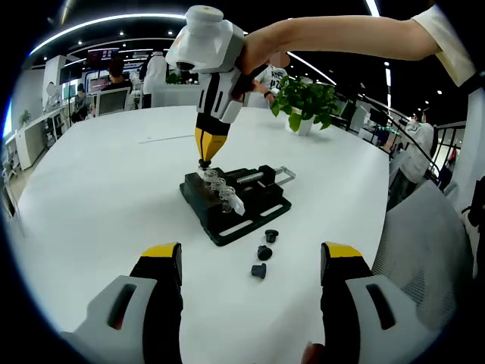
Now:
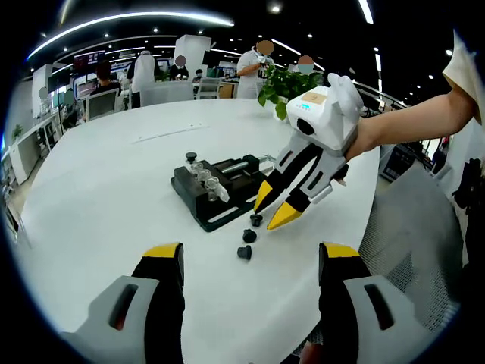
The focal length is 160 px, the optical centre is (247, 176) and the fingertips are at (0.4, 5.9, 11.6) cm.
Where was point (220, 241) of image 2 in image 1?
[232, 256]
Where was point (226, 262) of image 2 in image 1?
[238, 278]
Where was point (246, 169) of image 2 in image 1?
[261, 180]
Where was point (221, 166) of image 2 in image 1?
[235, 175]
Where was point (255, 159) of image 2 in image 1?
[271, 170]
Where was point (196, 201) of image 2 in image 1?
[208, 212]
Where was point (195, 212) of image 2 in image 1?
[205, 224]
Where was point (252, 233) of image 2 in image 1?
[268, 250]
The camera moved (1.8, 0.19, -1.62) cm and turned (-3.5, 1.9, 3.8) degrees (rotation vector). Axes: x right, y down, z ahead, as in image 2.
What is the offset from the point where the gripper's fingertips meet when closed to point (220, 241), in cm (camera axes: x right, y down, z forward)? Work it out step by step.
Match in image 1: (232, 256)
Lens distortion: too large to triangulate
Depth ≈ 19.7 cm
Right of the camera ≈ -3.7 cm
Down from the camera ≈ 8.7 cm
Offset = (right, down, depth) - fingertips = (-3.7, 8.7, 19.7) - (0.4, 5.9, 11.6) = (-4.1, 2.8, 8.1) cm
Between the fingers? no
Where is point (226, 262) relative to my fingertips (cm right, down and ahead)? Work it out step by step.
Match in image 1: (238, 278)
Lens distortion: too large to triangulate
Depth ≈ 17.3 cm
Right of the camera ≈ -2.6 cm
Down from the camera ≈ 10.4 cm
Offset = (right, down, depth) - fingertips = (-2.6, 10.4, 17.3) - (0.4, 5.9, 11.6) = (-3.0, 4.5, 5.7) cm
Between the fingers? no
